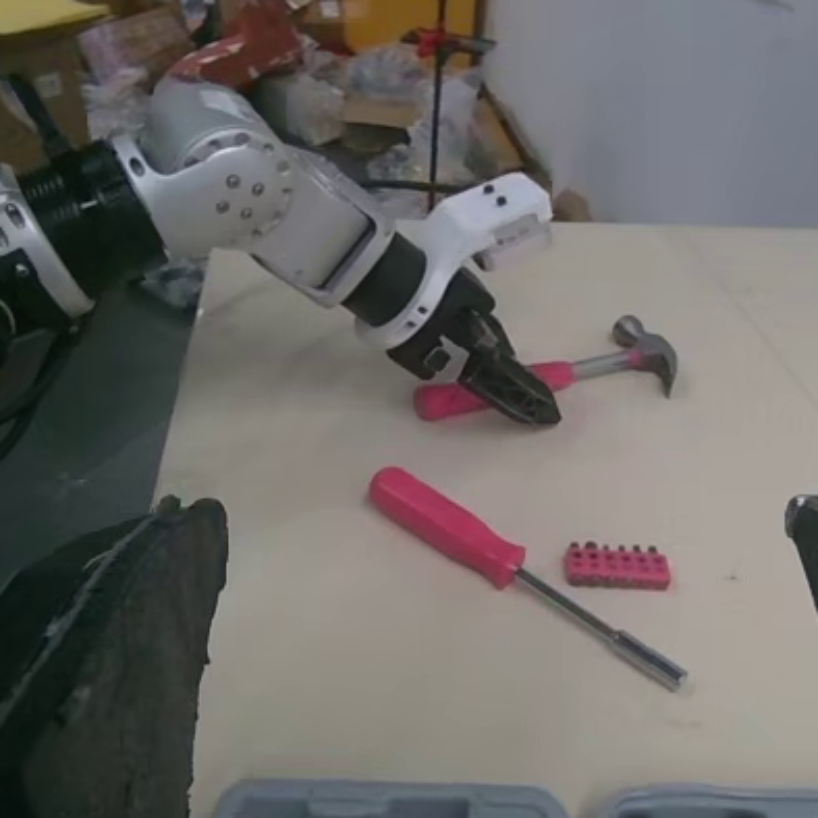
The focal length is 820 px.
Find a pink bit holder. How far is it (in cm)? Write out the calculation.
Position in the image: (592, 565)
Edge pixels: (565, 563), (669, 568)
Apparent size = √((669 - 565)² + (568 - 563)²) = 104 px
Physical size ≈ 4.8 cm
Depth = focal length · physical size / apparent size = 820 · 4.8 / 104 = 37.8 cm
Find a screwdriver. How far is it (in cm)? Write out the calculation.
Position in the image: (399, 493)
Edge pixels: (372, 478), (682, 680)
Apparent size = √((682 - 372)² + (680 - 478)²) = 370 px
Physical size ≈ 16.8 cm
Depth = focal length · physical size / apparent size = 820 · 16.8 / 370 = 37.2 cm
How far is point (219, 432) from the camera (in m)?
0.439
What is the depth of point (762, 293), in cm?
61.4
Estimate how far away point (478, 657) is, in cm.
33.9
